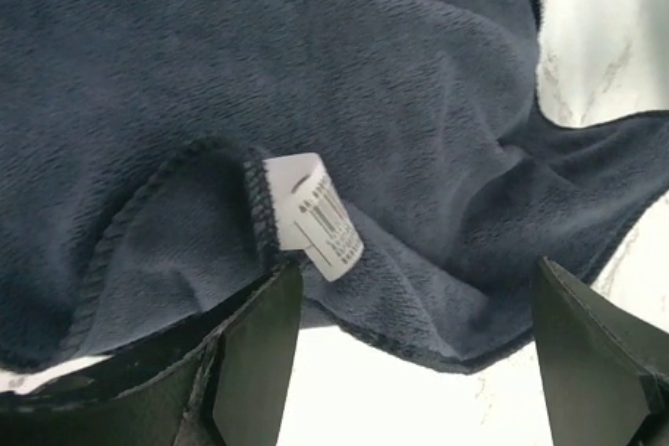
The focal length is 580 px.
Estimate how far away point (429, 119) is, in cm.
19.4
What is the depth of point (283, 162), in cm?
15.0
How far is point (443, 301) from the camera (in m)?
0.225
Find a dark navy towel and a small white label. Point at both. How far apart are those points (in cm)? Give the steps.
Dark navy towel: pixel (333, 5), depth ≈ 16.8 cm
Small white label: pixel (314, 225), depth ≈ 15.3 cm
Offset across the image ≈ 6.4 cm
Depth offset = 16.8 − 15.3 = 1.5 cm
Distance = √(offset across the image² + depth offset²) = √(6.4² + 1.5²) = 6.6 cm
